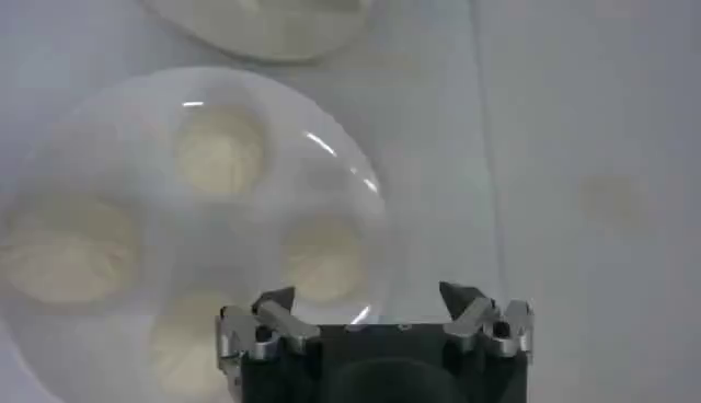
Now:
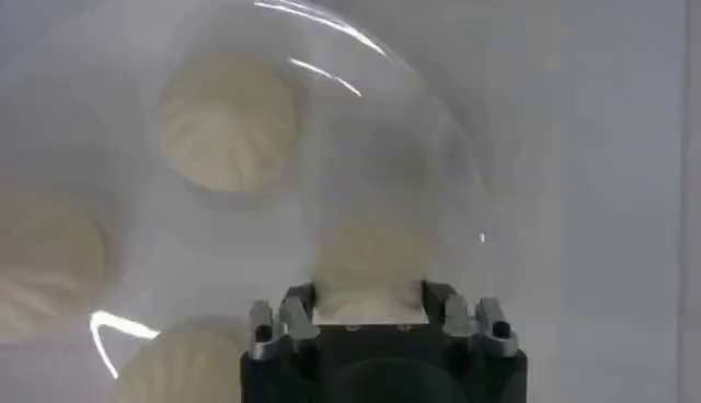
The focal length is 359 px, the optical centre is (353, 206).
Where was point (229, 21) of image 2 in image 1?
[218, 91]
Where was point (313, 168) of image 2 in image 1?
[275, 182]
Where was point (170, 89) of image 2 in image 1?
[179, 132]
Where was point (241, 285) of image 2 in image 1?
[232, 261]
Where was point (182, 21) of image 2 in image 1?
[188, 91]
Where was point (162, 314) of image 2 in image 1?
[176, 286]
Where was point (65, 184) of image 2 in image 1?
[103, 197]
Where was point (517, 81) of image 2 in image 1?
[392, 129]
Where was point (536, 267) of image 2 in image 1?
[416, 240]
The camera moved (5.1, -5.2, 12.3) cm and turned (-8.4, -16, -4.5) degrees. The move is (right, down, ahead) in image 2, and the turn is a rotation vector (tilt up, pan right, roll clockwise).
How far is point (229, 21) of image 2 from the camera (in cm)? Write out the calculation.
Same point in image 1: (218, 91)
Lens distortion: small
Without the rotation = (218, 91) rotated by (8.4, 16, 4.5) degrees = (331, 32)
Shift in x = 331 - 229 = 102 px
Pixels from centre = 331 - 353 = -22 px
Depth = (focal length × move right - pixels from centre × move ahead) / shift = (359 × 5.1 - (-22) × 12.3) / 102 = (1830.9 - (-270.6)) / 102 = 2101.5 / 102 = 20.6 cm
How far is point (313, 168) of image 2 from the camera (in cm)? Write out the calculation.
Same point in image 1: (275, 182)
Lens distortion: small
Without the rotation = (275, 182) rotated by (8.4, 16, 4.5) degrees = (380, 127)
Shift in x = 380 - 313 = 67 px
Pixels from centre = 380 - 353 = 27 px
Depth = (focal length × move right - pixels from centre × move ahead) / shift = (359 × 5.1 - 27 × 12.3) / 67 = (1830.9 - 332.1) / 67 = 1498.8 / 67 = 22.4 cm
